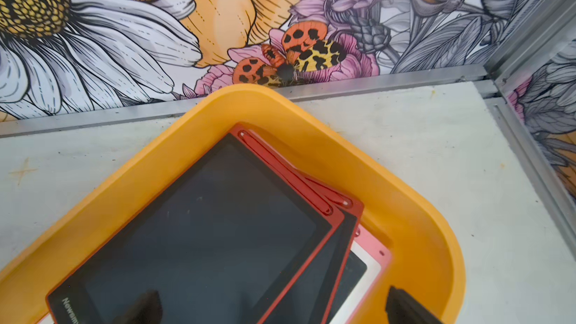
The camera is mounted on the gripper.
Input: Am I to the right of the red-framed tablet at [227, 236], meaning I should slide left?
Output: yes
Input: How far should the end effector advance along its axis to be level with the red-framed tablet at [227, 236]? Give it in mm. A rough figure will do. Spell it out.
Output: one hundred eleven millimetres
